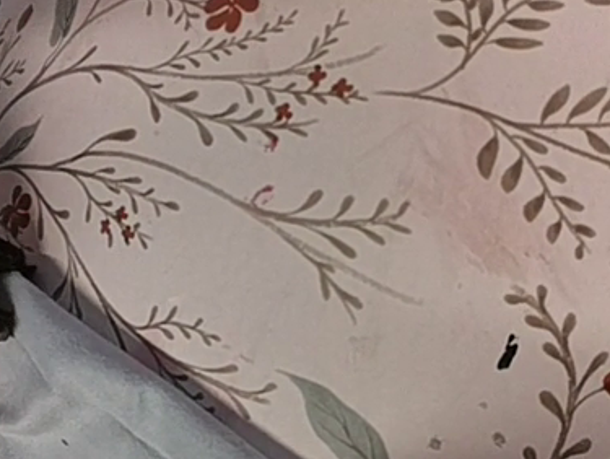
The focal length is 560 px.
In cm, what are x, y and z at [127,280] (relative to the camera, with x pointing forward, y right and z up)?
(12.7, -4.2, -1.2)

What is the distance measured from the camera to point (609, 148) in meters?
0.08

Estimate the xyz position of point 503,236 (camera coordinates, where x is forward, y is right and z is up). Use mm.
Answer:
(89, 33, -1)

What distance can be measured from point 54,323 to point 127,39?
7.6 cm

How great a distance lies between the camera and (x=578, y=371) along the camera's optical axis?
0.264 ft

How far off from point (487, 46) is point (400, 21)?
18 millimetres

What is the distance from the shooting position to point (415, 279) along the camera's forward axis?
0.10m

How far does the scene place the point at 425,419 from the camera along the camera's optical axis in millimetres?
92

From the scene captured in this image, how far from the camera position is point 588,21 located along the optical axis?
0.276 ft

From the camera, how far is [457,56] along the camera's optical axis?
0.10 meters

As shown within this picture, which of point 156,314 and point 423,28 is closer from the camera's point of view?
point 423,28

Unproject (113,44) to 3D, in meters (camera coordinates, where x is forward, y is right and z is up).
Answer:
(0.138, -0.052, 0.050)

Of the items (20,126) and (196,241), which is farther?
(20,126)

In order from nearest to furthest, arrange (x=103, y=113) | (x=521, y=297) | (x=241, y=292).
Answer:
(x=521, y=297) → (x=241, y=292) → (x=103, y=113)

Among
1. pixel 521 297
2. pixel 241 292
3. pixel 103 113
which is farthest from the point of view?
pixel 103 113

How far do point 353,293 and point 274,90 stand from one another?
4.5 cm

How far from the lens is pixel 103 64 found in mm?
139

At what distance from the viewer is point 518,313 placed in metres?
0.09

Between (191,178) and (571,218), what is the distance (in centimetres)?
7.8

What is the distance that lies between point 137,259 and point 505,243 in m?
0.08

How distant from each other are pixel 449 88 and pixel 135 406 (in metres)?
0.10

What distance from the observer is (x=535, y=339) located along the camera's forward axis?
0.276 feet
